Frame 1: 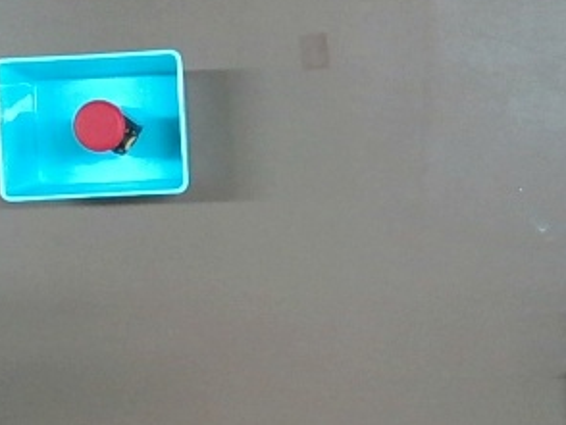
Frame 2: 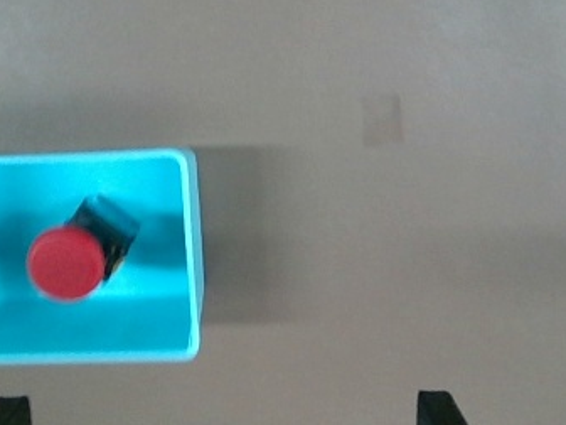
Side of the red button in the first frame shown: left.
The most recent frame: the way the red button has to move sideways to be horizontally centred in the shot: right.
